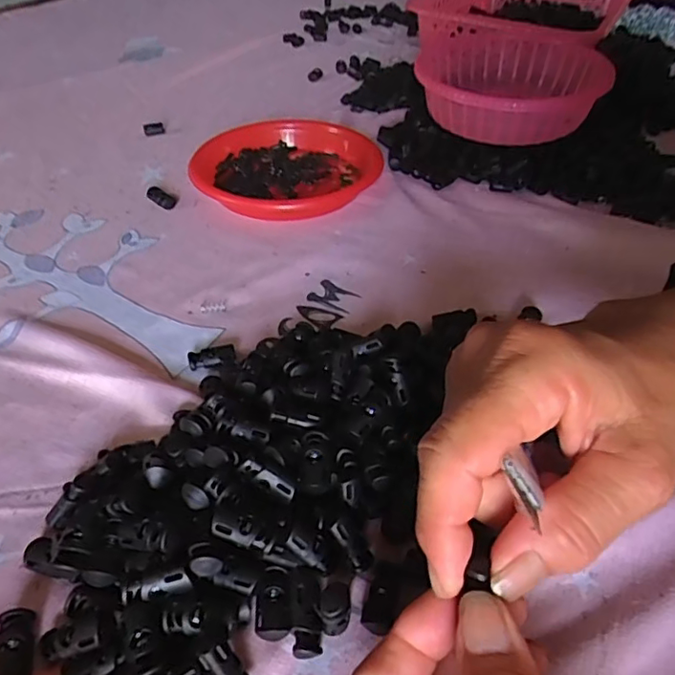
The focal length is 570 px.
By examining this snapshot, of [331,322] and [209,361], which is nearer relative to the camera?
[209,361]

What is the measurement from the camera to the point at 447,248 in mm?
423

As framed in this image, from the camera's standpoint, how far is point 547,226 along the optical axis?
0.432 meters

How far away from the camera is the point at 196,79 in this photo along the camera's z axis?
0.670m

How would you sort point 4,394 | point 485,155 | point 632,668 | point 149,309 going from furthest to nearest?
point 485,155
point 149,309
point 4,394
point 632,668

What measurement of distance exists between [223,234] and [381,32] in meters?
0.542

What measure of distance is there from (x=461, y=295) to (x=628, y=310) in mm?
151

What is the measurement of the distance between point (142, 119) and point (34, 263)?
24.4cm

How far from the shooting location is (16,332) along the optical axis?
0.352 m

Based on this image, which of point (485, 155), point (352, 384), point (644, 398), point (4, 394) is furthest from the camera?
point (485, 155)

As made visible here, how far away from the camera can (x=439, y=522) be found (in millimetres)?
171

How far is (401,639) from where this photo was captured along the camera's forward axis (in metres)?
0.179

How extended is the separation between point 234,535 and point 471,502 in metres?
0.105

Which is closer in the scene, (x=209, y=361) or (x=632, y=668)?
(x=632, y=668)

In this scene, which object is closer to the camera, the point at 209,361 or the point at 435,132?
the point at 209,361

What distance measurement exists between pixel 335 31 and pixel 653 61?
41.9 cm

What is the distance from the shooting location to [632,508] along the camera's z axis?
17.3 cm

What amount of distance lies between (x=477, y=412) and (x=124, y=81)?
66.5cm

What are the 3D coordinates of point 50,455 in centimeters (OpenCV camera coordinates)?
(-14.9, 6.1, 29.3)

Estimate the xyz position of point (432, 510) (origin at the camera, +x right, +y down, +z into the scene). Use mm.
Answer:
(29, 53, 172)

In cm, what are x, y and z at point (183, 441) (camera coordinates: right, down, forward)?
(-7.4, 5.0, 27.1)

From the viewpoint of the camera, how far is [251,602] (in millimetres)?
230

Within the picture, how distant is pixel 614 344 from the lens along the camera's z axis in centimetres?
19.1
